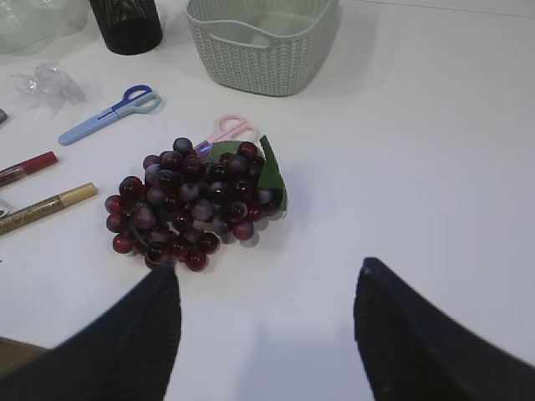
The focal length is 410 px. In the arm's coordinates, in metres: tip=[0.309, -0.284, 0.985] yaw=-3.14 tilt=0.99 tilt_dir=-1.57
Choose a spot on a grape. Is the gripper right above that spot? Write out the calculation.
Grape: pixel (194, 203)
Spot straight below the gripper: (260, 378)
Offset right in the image ≈ -0.055 m
Offset up in the image ≈ 0.129 m
Image right, in the arm's axes = (cos(yaw), sin(yaw)) = (cos(-3.14), sin(-3.14)) = (-1.000, -0.002)
Image up, in the arm's axes = (-sin(yaw), cos(yaw)) = (0.002, -1.000)
Move = offset right · image right + offset up · image up = -0.055 · (-1.000, -0.002) + 0.129 · (0.002, -1.000) = (0.055, -0.129) m
Goal = tip + move = (0.309, -0.284) + (0.055, -0.129) = (0.364, -0.413) m
Length of the move = √(0.055² + (-0.129)²) = 0.140 m
Lined up (within 0.02 m)? 0.140 ≥ 0.02, so no
